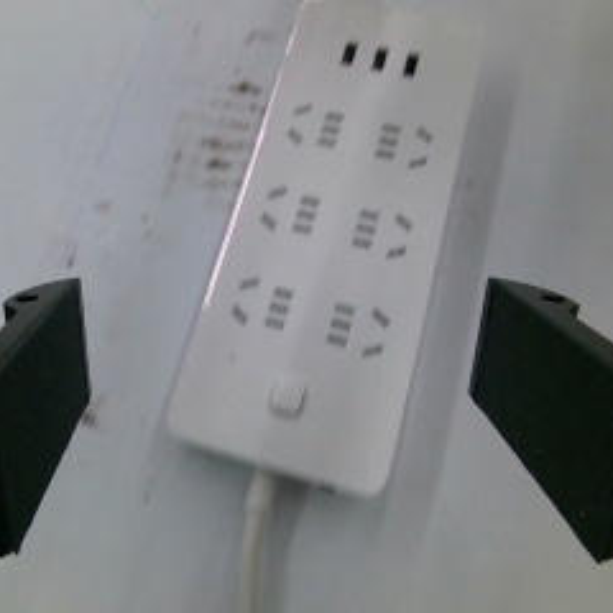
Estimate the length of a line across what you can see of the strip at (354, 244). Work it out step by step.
Real size ≈ 8.5 cm
Opposite edges: (235, 210), (434, 267)
Size in pixels = √((434 - 235)² + (267 - 210)²) = 207 px
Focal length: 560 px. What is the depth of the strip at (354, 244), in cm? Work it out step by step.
Depth = focal length × real size / size in pixels = 560 × 8.5 / 207 = 23.0 cm
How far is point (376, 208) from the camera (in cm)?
23.1
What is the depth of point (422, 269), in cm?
22.2
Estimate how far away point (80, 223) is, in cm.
27.5
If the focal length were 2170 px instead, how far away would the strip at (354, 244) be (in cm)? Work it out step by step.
Depth = focal length × real size / size in pixels = 2170 × 8.5 / 207 = 89.1 cm
